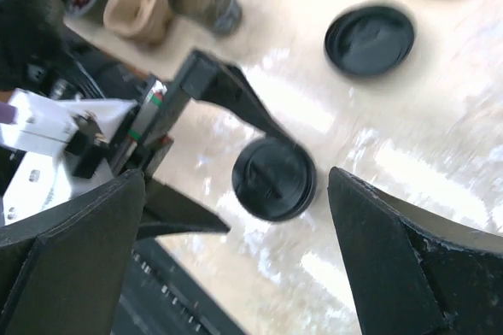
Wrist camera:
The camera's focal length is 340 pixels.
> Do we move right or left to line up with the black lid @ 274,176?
right
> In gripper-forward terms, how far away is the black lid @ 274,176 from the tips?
0.102 m
